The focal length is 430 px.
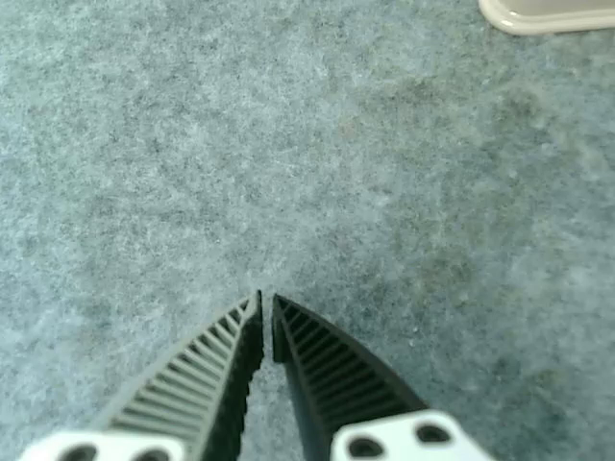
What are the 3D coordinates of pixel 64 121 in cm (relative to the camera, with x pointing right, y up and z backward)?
(-9.6, 4.5, -17.4)

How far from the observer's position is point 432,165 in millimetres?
152

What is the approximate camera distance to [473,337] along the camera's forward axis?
14.0 cm

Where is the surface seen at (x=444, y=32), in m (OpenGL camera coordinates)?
(0.051, 0.074, -0.161)

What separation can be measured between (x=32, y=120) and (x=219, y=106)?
78mm

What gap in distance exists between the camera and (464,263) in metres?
0.144

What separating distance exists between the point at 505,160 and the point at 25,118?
0.186m

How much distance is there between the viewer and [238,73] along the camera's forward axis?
0.168 metres

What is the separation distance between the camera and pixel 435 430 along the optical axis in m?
0.074

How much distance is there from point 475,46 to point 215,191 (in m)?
0.108

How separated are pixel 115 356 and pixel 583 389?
154mm

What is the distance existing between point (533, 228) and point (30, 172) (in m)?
0.187

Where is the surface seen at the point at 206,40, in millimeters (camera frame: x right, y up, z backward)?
(-40, 77, -173)

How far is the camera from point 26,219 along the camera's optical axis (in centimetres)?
16.8

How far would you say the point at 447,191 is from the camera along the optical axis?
0.149m

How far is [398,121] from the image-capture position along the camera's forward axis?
15.6cm

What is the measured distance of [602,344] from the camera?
135 millimetres

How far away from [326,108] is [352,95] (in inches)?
0.42
